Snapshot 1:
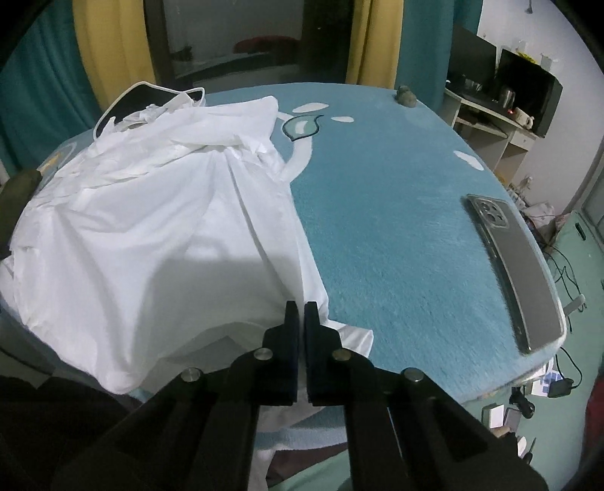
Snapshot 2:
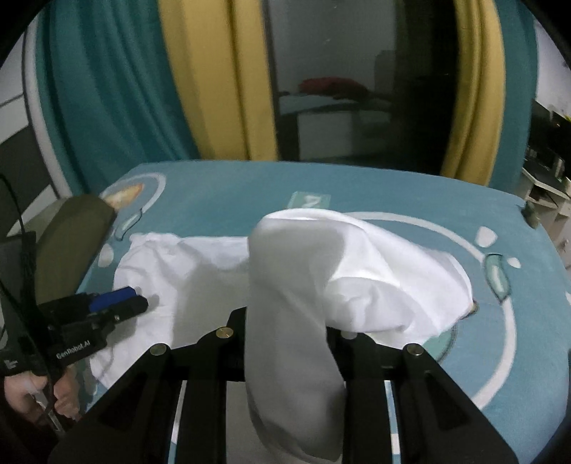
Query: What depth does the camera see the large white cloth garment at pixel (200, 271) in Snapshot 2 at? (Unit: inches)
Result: 10.2 inches
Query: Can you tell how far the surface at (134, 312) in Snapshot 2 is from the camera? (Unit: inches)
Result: 6.4 inches
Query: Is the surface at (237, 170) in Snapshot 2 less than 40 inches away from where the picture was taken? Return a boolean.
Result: true
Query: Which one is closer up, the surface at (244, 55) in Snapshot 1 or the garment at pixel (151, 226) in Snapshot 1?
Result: the garment at pixel (151, 226) in Snapshot 1
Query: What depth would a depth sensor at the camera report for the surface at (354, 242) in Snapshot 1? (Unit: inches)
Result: 6.3 inches
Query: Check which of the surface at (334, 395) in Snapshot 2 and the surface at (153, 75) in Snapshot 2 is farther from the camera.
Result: the surface at (153, 75) in Snapshot 2
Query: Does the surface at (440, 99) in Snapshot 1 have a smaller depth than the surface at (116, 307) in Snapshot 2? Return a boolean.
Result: false
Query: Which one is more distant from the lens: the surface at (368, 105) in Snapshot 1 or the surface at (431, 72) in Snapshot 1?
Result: the surface at (431, 72) in Snapshot 1
